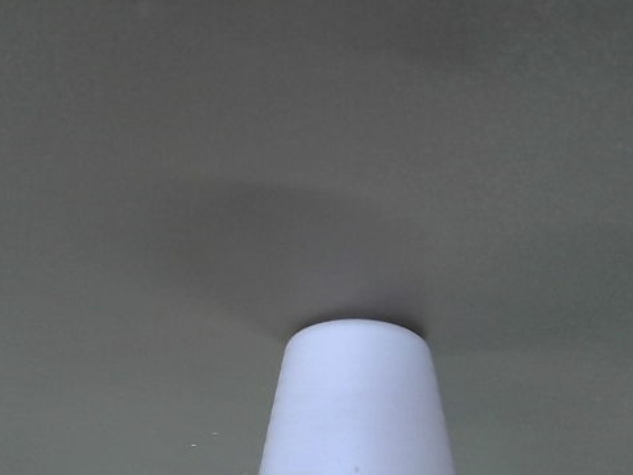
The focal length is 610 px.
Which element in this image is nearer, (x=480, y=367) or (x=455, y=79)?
(x=455, y=79)

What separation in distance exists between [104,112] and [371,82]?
0.198 ft

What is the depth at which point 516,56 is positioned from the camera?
122 millimetres

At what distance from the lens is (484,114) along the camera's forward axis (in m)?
0.14

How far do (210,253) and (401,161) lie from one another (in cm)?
7.2

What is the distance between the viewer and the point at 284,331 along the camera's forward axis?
24.3 centimetres

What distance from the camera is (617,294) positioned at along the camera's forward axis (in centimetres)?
20.5

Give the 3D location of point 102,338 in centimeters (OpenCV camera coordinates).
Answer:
(-9.1, 4.3, 25.5)

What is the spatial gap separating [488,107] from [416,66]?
0.067 feet

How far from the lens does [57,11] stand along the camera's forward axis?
11.5cm

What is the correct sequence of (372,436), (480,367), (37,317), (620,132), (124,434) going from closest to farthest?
(620,132), (372,436), (37,317), (480,367), (124,434)

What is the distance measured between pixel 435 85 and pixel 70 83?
3.07 inches

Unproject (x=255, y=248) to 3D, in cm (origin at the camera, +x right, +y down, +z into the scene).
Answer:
(-1.9, 0.3, 18.8)

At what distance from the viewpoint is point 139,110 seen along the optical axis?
0.449 ft

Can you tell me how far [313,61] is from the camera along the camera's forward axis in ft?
0.41

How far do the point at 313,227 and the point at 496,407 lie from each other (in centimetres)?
18.6

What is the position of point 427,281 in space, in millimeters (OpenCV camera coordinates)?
(36, 14, 203)

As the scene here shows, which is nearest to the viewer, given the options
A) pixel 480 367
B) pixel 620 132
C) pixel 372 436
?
pixel 620 132

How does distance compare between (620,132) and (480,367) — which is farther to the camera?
(480,367)

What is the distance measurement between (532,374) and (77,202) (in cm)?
20.2

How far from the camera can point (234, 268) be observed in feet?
0.65

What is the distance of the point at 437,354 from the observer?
0.26 m
